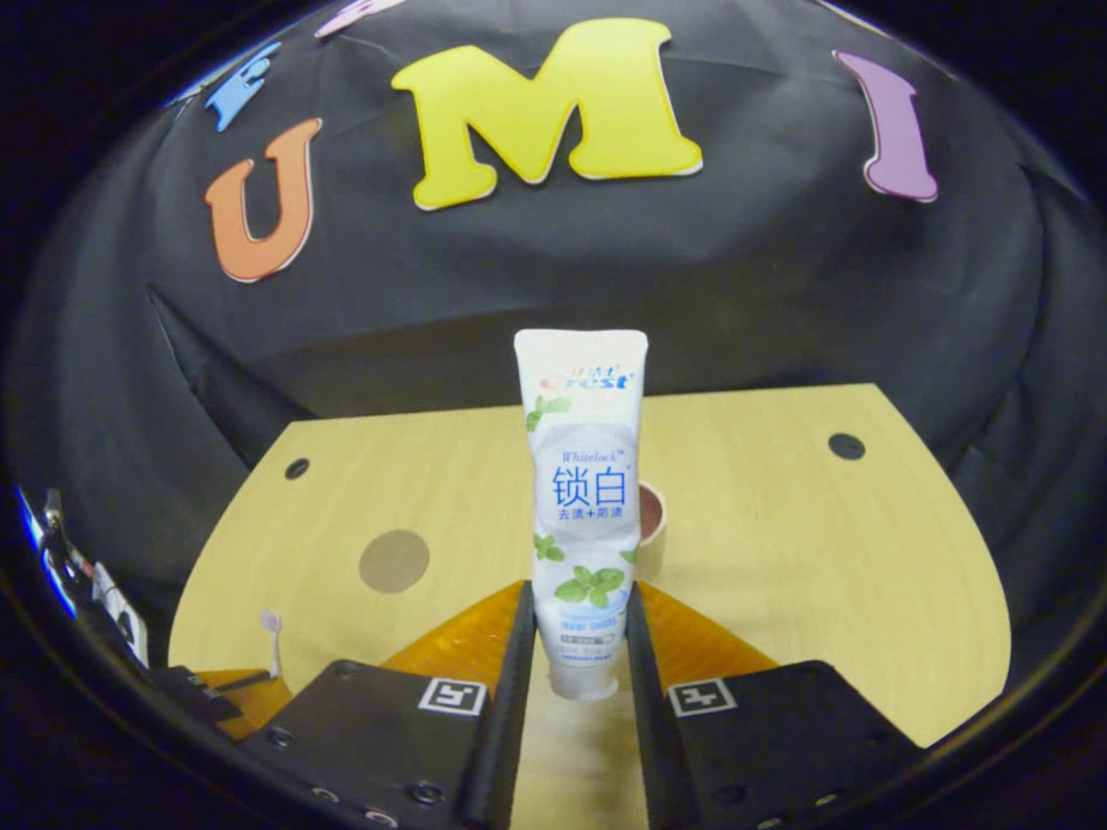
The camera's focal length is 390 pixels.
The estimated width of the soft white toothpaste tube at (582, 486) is 3 cm.
